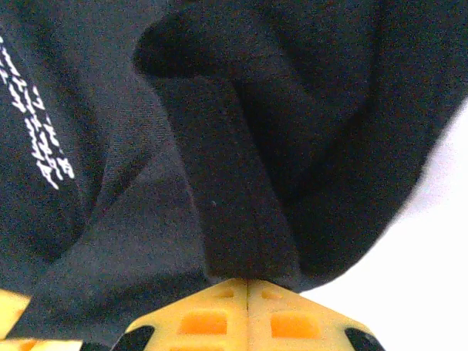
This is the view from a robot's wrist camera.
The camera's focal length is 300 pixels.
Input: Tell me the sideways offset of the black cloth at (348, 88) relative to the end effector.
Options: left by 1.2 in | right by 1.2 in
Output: right by 1.2 in
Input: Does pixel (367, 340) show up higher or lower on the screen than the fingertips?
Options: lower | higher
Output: lower
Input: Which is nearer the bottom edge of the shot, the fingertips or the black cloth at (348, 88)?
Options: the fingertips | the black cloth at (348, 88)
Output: the fingertips
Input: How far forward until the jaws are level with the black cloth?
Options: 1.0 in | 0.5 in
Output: 1.0 in
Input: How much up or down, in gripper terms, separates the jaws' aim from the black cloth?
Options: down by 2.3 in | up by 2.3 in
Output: up by 2.3 in
